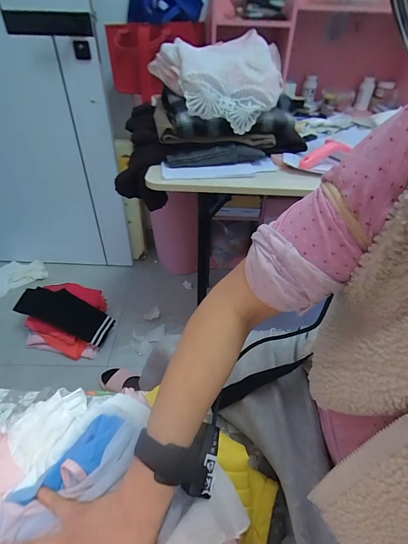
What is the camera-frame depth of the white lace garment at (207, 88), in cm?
67.2
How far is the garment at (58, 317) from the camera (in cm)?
119.2
